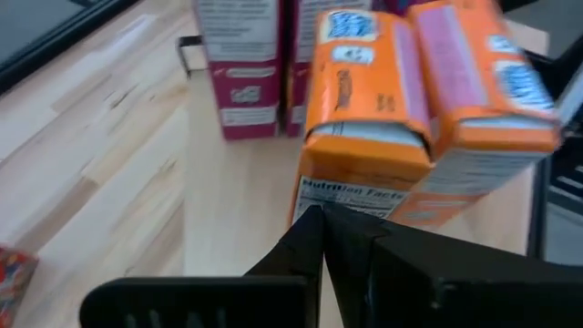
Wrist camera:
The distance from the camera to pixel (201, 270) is eighteen centimetres.
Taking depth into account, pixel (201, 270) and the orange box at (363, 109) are fourteen centimetres apart.
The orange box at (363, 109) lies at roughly nine centimetres from the camera.
